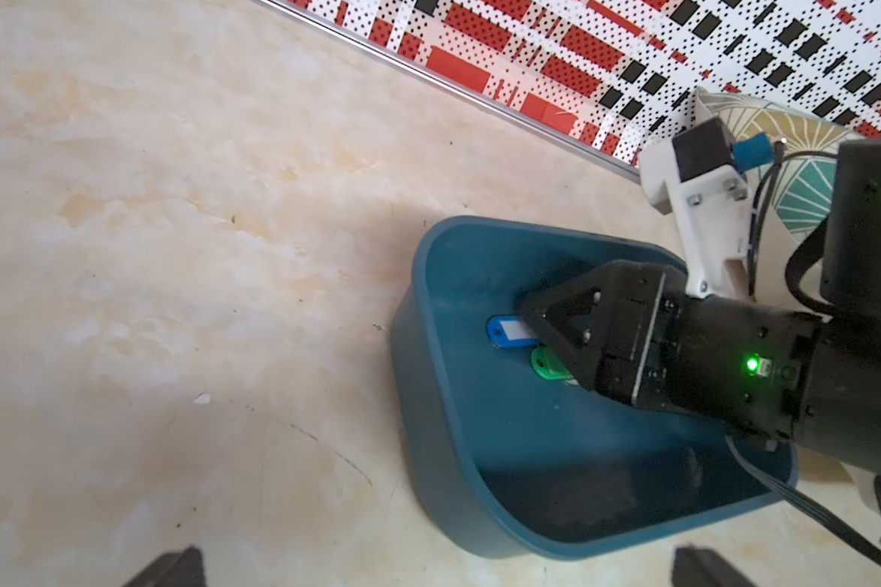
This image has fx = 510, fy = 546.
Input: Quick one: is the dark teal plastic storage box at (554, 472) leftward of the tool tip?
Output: no
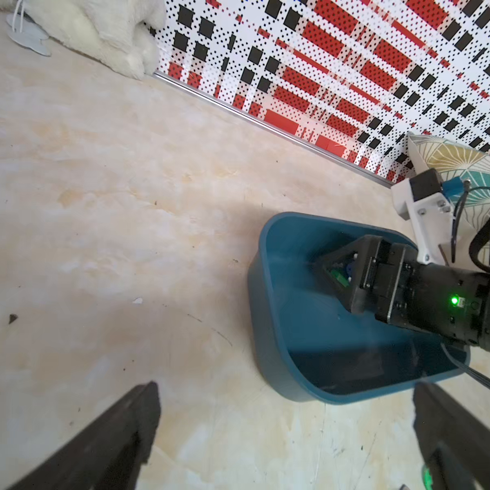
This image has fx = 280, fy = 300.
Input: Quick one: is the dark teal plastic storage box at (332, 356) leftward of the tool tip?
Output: no
